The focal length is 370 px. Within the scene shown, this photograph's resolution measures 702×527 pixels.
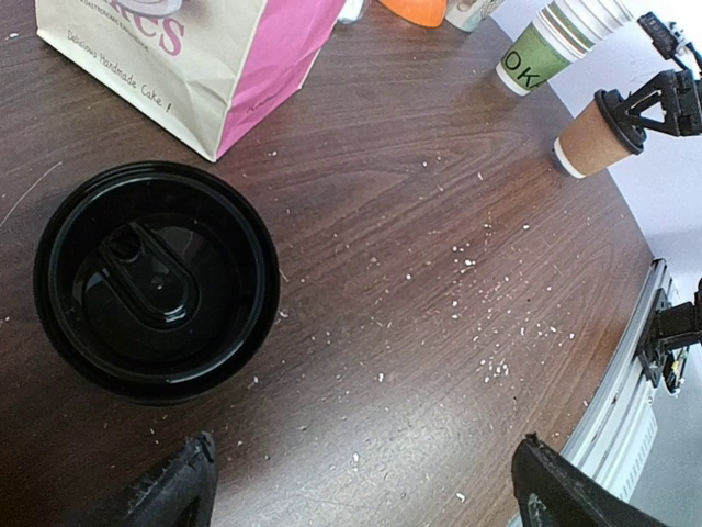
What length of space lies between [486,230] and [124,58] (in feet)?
1.013

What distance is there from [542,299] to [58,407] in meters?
0.367

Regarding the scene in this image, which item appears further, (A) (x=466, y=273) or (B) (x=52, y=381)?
(A) (x=466, y=273)

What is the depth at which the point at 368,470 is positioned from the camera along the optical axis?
19.1 centimetres

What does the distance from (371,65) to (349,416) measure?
1.022 feet

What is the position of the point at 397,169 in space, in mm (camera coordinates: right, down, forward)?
(29, -83, 284)

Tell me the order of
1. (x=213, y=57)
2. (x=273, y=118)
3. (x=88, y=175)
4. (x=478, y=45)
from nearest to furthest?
(x=213, y=57) < (x=88, y=175) < (x=273, y=118) < (x=478, y=45)

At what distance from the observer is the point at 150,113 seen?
19.9 centimetres

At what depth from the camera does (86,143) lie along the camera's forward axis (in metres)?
0.178

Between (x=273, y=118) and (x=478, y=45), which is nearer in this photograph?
(x=273, y=118)

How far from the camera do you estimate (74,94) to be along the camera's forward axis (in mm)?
181

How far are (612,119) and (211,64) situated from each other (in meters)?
0.391

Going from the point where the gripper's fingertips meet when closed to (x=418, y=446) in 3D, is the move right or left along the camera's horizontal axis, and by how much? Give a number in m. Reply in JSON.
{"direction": "right", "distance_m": 0.034}

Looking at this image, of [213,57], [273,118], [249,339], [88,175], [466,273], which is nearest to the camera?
[249,339]

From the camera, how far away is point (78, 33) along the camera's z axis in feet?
0.545

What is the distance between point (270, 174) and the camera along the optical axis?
0.231 meters

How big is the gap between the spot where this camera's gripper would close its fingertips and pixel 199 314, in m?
0.081

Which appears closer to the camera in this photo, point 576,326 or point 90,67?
point 90,67

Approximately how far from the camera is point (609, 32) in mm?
320

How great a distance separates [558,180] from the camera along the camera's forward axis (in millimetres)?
416

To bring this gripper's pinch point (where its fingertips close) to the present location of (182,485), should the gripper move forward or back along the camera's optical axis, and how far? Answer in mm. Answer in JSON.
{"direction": "back", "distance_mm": 20}

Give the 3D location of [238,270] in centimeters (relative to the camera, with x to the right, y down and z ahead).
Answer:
(-4.8, -0.1, 13.8)

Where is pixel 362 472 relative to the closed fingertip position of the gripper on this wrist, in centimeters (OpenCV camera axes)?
(0.0, 6.1, 9.6)

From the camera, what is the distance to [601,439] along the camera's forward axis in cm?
29.3

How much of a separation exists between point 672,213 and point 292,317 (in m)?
0.672

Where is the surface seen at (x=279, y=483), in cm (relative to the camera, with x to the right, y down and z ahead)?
(-4.3, 10.9, 16.8)

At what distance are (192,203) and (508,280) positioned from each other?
10.04 inches
